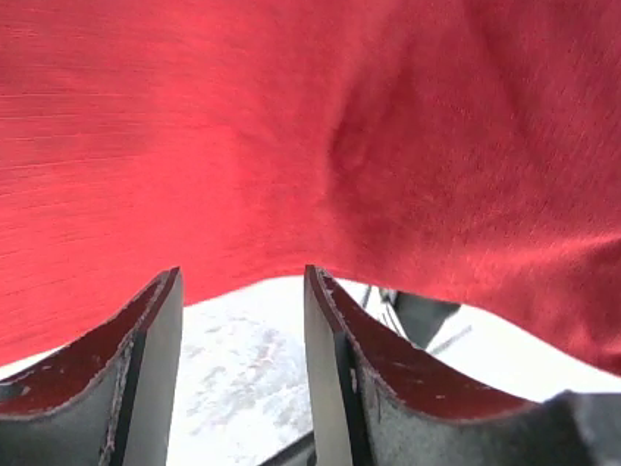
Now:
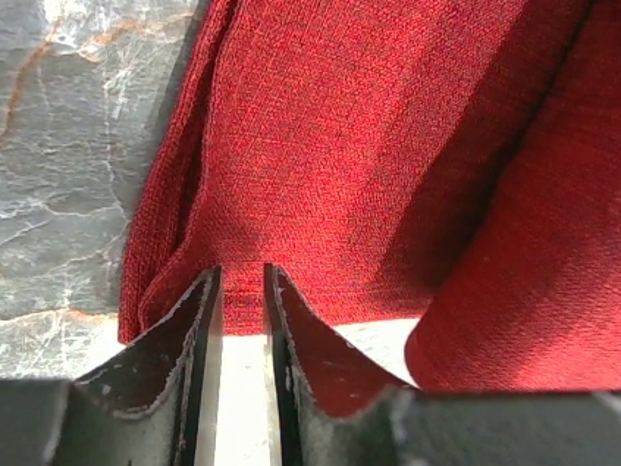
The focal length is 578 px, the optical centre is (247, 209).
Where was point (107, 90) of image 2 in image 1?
out of view
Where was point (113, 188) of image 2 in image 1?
out of view
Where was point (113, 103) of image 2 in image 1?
out of view
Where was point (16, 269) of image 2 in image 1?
out of view
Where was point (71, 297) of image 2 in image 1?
out of view
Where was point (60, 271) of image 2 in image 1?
out of view
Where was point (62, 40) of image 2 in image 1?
out of view
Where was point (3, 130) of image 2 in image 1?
out of view
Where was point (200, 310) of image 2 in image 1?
on the gripper
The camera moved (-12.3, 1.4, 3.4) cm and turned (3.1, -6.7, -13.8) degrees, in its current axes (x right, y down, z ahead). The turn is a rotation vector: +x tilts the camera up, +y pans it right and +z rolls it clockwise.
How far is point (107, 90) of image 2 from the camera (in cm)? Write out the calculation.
Same point in image 1: out of view, so can't triangulate
Depth by eye: about 10.9 cm
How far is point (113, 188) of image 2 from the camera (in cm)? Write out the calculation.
Same point in image 1: out of view, so can't triangulate
Depth by eye: about 12.1 cm
